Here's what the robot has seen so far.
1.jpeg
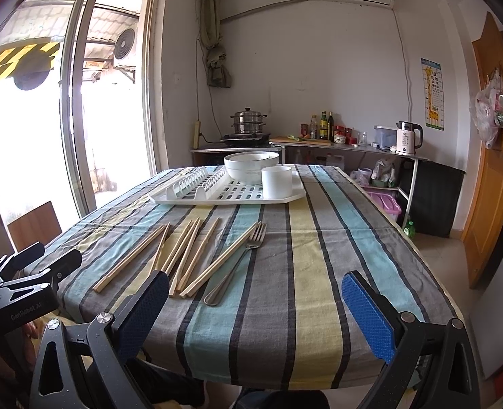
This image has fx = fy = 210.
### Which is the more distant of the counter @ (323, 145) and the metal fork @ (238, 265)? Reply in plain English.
Of the counter @ (323, 145) and the metal fork @ (238, 265), the one farther from the camera is the counter.

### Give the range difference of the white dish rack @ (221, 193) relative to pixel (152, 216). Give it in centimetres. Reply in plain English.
Behind pixel (152, 216), at a greater camera distance, sits the white dish rack @ (221, 193), by 9.5 centimeters.

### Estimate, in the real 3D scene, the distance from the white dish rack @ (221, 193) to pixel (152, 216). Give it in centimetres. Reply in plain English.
The estimated distance from pixel (152, 216) to the white dish rack @ (221, 193) is 17.7 centimeters.

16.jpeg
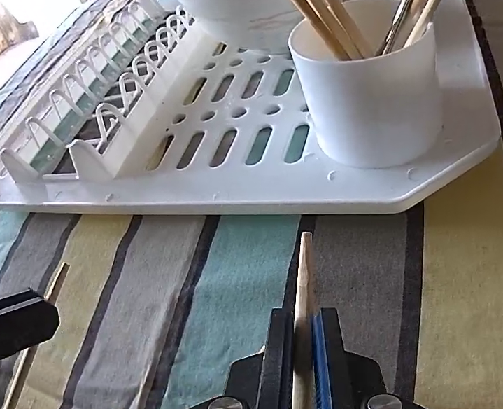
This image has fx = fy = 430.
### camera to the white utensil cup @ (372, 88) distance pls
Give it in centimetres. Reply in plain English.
Seen from the camera, the white utensil cup @ (372, 88) lies at a depth of 16.6 centimeters.

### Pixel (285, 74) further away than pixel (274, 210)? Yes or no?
Yes

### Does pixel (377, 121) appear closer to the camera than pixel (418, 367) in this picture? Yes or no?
No

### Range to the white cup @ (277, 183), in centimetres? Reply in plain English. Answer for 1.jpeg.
The white cup @ (277, 183) has a depth from the camera of 43.6 centimeters.

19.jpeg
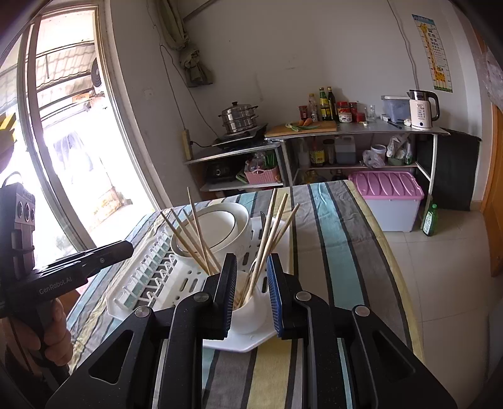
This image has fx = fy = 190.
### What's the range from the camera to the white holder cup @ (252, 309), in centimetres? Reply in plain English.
The depth of the white holder cup @ (252, 309) is 20.4 centimeters.

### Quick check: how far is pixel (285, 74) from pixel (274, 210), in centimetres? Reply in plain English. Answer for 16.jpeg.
The actual distance between pixel (285, 74) and pixel (274, 210) is close to 12.7 centimeters.

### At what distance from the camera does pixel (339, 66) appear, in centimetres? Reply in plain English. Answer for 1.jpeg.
The z-distance from the camera to pixel (339, 66) is 141.8 centimeters.

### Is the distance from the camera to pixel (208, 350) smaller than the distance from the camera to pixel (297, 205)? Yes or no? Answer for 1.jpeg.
Yes

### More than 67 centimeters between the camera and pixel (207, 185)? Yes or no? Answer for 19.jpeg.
Yes

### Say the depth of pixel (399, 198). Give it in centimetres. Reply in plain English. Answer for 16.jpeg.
The distance from the camera to pixel (399, 198) is 17.3 centimeters.

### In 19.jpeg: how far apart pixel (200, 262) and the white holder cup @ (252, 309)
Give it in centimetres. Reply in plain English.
The distance of pixel (200, 262) from the white holder cup @ (252, 309) is about 8.9 centimeters.

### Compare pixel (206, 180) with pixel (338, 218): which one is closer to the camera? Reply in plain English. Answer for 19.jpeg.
Looking at pixel (206, 180) and pixel (338, 218), what sits nearer the lens is pixel (338, 218).

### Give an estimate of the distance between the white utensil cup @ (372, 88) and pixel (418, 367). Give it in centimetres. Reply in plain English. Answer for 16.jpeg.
The straight-line distance between the white utensil cup @ (372, 88) and pixel (418, 367) is 11.2 centimeters.

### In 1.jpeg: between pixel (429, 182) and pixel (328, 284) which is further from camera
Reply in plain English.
Out of pixel (429, 182) and pixel (328, 284), the one further from the camera is pixel (429, 182).

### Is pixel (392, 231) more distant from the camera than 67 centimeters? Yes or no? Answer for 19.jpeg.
Yes

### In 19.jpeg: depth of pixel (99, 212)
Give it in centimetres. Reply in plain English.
The estimated depth of pixel (99, 212) from the camera is 285.1 centimeters.

